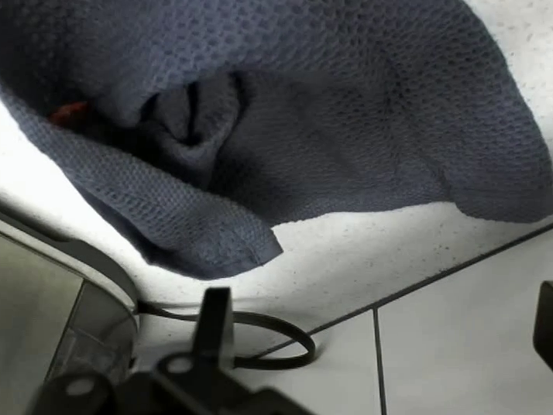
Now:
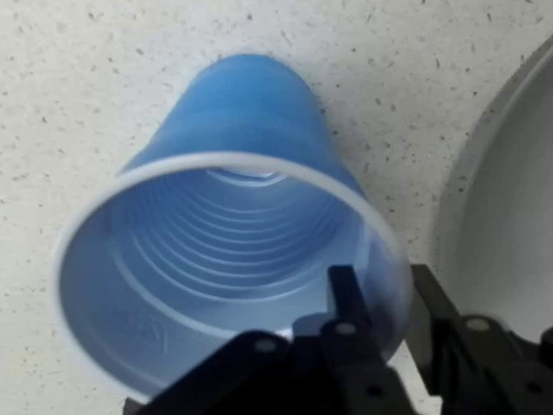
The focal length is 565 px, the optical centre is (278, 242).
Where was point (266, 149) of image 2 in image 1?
out of view
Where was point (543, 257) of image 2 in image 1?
out of view
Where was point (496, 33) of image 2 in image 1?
out of view
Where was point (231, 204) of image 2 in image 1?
out of view
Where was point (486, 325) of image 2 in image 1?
on the gripper
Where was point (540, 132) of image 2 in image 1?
out of view
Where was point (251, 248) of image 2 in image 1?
out of view
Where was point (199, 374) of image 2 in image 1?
on the gripper
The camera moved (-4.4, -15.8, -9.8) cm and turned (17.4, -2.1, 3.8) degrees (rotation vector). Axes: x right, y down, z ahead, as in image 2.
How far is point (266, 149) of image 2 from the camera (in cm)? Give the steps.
Same point in image 1: out of view, so can't triangulate
Depth ≈ 12.6 cm
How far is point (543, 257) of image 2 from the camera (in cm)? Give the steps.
Same point in image 1: out of view, so can't triangulate
Depth ≈ 27.6 cm
